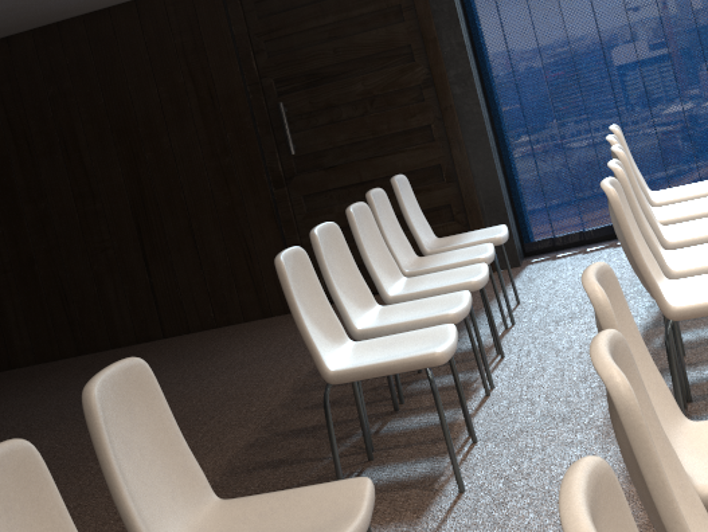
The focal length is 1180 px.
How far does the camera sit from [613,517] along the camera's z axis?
1.48 meters

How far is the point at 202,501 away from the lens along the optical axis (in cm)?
301

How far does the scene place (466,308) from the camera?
485 cm

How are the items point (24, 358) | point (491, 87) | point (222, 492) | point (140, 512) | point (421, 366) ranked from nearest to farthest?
point (140, 512) < point (421, 366) < point (222, 492) < point (491, 87) < point (24, 358)

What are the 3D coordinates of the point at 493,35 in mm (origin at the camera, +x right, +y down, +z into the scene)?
(966, -1590, 8054)

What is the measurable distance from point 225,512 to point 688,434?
1.12m

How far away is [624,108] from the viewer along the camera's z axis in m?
7.94

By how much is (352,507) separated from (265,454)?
2355mm

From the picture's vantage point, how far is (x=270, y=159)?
8.30 metres

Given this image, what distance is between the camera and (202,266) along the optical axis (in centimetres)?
858

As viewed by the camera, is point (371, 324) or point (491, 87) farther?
point (491, 87)

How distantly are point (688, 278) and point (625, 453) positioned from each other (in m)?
2.52

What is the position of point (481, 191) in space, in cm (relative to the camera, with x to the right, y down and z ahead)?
(87, -51, 805)

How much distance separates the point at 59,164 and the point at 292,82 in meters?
1.88

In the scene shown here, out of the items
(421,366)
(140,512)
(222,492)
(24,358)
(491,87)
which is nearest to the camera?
(140,512)

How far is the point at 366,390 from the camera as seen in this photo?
5802 millimetres

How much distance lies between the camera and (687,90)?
7845mm

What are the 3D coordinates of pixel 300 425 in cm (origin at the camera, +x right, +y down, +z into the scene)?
(-25, 71, 546)

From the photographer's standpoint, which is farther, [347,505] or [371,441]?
[371,441]

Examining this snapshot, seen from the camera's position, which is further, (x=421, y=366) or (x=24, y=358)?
(x=24, y=358)

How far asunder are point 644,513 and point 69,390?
4.88m

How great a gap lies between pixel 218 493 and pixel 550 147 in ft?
13.8

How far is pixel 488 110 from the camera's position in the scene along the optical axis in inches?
325
